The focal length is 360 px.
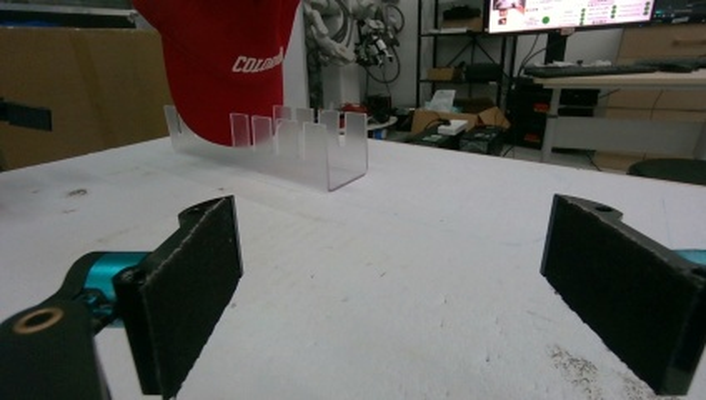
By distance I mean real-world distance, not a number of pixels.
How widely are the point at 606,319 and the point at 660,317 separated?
0.047 feet

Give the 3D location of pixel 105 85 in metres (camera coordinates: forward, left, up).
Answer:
(1.648, 1.134, 0.521)

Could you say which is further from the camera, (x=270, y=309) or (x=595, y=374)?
(x=270, y=309)

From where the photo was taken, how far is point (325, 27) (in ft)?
9.343

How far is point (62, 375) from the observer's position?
0.144 feet

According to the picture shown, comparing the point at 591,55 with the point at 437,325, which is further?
the point at 591,55

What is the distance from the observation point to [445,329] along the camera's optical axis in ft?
0.602

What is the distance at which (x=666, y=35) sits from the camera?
188.0 centimetres

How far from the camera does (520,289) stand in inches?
8.24

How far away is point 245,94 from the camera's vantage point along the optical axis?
43.4cm

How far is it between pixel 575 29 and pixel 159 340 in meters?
1.865

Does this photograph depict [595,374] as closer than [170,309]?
No

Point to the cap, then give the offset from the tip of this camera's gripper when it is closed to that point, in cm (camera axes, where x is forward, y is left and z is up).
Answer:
[220,59], offset (28.7, 15.5, 16.2)

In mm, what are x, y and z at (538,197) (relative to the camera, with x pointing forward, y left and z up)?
(326, -168, 2)

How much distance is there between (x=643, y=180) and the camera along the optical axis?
0.350 metres

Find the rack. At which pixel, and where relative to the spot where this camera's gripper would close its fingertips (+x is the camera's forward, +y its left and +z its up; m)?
[292,150], offset (0.255, 0.070, 0.056)

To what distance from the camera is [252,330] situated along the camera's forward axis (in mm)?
187

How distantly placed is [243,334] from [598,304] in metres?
0.160

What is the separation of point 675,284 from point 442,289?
0.158 metres
